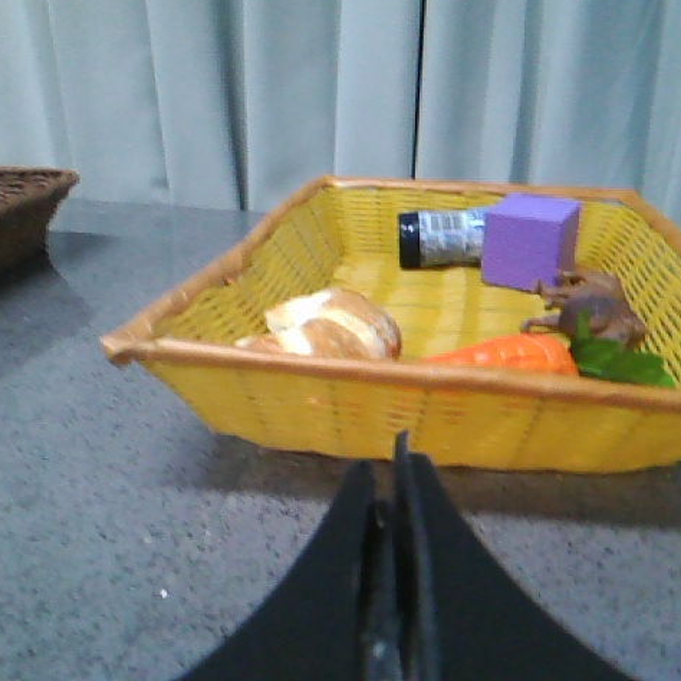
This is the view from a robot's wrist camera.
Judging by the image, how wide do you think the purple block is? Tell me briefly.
Around 0.068 metres across.
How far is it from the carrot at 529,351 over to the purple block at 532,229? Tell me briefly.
About 0.191 metres.
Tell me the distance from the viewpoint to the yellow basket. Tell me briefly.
Approximately 0.604 metres.
